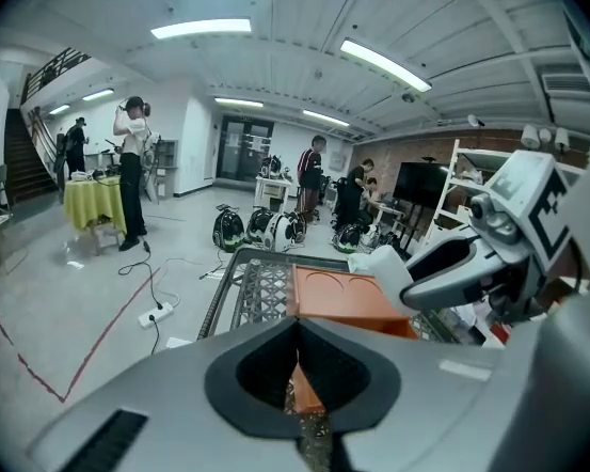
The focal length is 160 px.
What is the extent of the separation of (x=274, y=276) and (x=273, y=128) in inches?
207.47

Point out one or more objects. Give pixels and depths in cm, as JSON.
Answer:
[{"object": "held cylinder", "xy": [386, 270], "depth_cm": 14.6}, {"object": "box", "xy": [337, 290], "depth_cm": 32.3}]

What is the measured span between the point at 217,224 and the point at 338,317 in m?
1.68

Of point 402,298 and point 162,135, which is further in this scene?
point 162,135

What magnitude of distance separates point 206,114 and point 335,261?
502.5 centimetres

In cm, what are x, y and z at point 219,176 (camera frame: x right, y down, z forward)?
(-250.3, -197.3, 486.3)

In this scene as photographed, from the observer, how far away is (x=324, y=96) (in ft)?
9.69

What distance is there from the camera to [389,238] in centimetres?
247.4

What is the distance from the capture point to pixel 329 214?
4.58 meters

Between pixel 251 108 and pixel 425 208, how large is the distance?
5.02 metres

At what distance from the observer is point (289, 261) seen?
0.54 m

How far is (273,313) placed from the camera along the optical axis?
12.96 inches

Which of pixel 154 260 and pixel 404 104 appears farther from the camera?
pixel 404 104

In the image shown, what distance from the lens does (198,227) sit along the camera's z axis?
204.4 centimetres

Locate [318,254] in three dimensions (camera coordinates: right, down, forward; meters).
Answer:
(0.308, 0.245, 2.087)

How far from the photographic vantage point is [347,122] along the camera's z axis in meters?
3.49

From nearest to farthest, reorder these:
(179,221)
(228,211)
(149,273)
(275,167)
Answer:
(149,273), (228,211), (179,221), (275,167)

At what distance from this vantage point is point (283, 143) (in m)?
4.59
